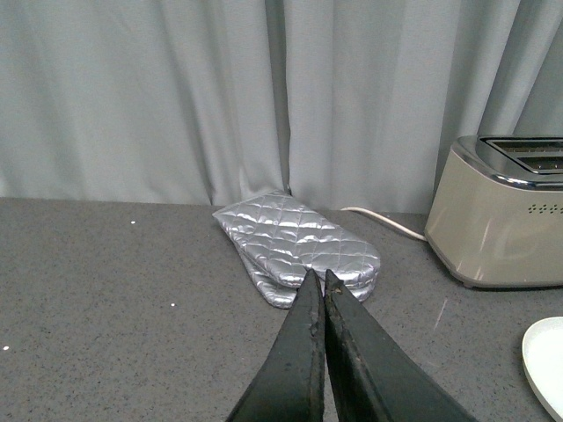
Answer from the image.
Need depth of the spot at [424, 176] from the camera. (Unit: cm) 62.8
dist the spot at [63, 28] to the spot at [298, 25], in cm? 35.3
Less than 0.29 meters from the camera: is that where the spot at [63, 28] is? no
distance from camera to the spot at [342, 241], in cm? 52.1
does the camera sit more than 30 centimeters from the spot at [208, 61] yes
